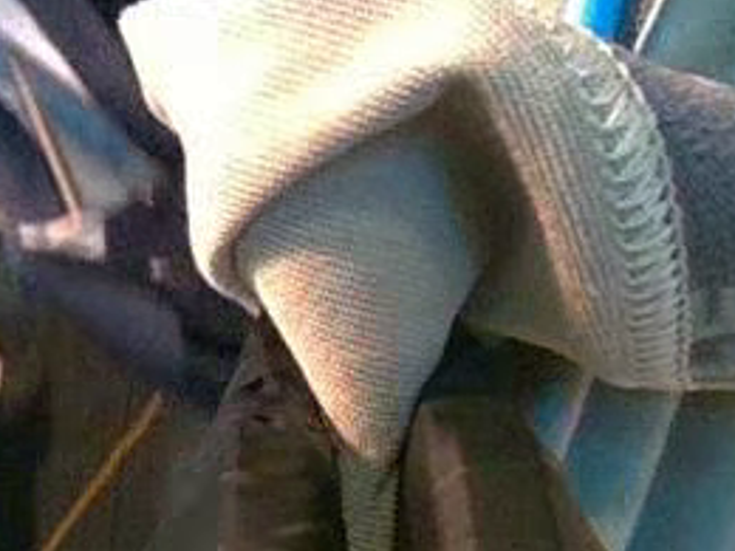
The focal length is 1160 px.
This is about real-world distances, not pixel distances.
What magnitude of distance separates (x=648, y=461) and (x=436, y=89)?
4.5 centimetres

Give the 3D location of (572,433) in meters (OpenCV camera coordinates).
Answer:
(0.018, 0.014, 0.104)

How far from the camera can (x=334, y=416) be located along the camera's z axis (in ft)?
0.279

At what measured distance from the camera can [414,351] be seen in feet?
0.280

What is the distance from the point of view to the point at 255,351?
0.288 ft

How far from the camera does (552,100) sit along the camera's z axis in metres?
0.081

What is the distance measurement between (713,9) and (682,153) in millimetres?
43

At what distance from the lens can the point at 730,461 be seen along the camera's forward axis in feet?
0.378

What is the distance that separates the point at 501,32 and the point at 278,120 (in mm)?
17

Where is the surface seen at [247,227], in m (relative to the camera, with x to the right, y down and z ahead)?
(-0.009, -0.004, 0.084)

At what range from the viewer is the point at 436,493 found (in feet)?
0.249

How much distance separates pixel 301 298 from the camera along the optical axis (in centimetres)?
8.4

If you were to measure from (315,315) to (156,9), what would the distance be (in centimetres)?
2.9

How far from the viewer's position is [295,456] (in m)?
0.078

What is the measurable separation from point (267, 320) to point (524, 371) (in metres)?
0.024

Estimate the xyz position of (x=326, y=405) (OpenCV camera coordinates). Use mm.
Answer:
(-3, 10, 85)

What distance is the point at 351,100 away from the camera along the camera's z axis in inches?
3.15
